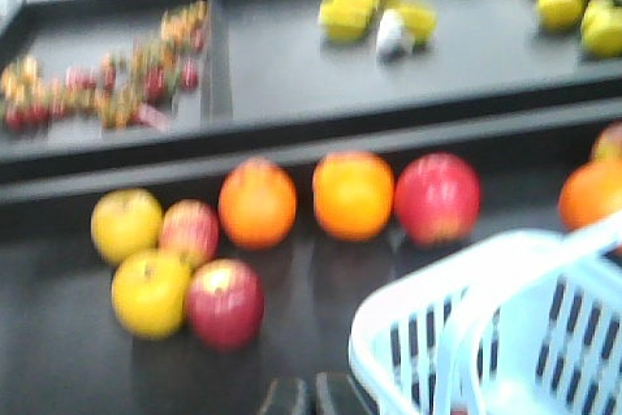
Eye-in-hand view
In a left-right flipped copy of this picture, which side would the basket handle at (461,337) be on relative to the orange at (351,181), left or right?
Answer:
Left
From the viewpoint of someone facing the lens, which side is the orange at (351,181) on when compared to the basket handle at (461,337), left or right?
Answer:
Right
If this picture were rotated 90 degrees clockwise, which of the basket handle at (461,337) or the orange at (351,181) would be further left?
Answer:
The basket handle
